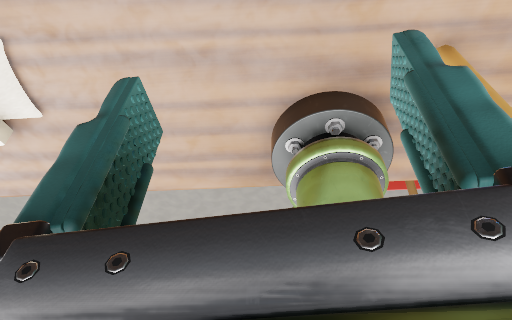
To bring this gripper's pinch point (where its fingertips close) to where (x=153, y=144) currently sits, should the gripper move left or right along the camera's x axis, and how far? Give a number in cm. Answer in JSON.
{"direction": "left", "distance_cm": 4.5}

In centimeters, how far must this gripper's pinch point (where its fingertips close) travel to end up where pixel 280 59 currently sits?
35.2

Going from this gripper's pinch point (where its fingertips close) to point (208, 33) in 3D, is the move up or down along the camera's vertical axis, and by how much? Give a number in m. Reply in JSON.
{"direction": "up", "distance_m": 0.126}

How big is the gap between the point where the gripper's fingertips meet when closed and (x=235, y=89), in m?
0.375

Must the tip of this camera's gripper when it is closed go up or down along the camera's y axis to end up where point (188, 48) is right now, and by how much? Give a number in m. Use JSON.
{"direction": "up", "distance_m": 0.112}

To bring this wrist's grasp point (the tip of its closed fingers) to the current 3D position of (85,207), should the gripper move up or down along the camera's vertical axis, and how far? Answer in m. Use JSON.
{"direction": "down", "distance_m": 0.041}

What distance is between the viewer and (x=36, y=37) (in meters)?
0.477

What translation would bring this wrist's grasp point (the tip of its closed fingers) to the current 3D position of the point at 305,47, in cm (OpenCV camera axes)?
(5.8, -11.2, 32.5)

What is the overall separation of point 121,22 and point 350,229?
47.1cm

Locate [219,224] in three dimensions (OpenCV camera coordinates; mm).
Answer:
(-7, 12, 69)

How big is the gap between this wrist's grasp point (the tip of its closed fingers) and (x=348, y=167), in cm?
31.8

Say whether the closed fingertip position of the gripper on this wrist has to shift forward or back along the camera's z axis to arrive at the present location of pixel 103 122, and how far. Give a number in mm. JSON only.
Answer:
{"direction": "back", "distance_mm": 26}

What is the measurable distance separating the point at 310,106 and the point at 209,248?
450 millimetres

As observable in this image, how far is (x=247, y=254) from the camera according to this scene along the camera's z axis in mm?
63

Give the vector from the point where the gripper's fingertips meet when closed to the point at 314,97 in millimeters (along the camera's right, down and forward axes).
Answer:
(74, -55, 361)

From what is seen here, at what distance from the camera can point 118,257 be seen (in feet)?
0.222

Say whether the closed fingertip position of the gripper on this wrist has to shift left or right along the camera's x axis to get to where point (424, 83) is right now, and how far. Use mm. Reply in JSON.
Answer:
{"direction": "right", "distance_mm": 44}

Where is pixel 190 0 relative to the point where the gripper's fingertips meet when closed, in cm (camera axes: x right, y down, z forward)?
(-8.0, -15.6, 29.1)

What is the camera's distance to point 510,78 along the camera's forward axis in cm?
49.6

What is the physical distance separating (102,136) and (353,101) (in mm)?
424
